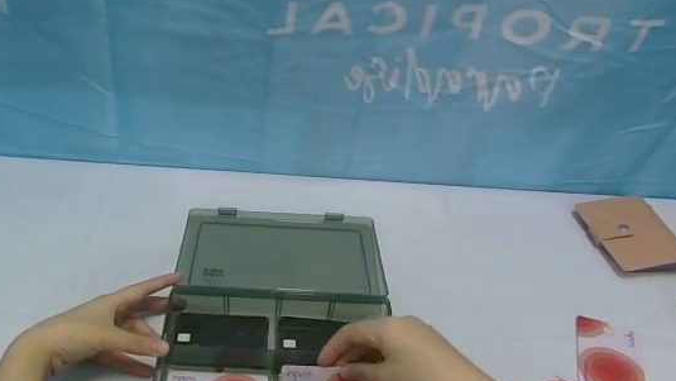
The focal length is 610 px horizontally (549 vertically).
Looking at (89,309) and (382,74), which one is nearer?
(89,309)

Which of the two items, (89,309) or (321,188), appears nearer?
(89,309)

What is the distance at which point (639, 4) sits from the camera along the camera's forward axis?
0.61 metres

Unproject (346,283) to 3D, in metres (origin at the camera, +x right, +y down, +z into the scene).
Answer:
(0.007, 0.099, 0.588)

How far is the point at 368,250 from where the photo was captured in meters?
0.64

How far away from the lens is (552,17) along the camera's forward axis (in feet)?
2.04

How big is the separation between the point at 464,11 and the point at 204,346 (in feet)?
1.42

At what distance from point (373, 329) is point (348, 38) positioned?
335 millimetres

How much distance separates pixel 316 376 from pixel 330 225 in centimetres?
22.3

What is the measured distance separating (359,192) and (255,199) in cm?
12.4

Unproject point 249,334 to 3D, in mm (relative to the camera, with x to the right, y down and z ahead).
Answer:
(-80, 145, 548)

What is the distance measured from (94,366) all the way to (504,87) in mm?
506

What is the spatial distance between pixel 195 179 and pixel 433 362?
1.323 ft

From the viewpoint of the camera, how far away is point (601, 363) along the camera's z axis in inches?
22.79

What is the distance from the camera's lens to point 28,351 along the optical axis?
42.0 cm

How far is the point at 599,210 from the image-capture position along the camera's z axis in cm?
72.8

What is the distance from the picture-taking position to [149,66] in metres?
0.63

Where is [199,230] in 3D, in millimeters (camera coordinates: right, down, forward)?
(-146, 47, 628)

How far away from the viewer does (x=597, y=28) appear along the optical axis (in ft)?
2.05

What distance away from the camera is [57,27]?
1.945ft
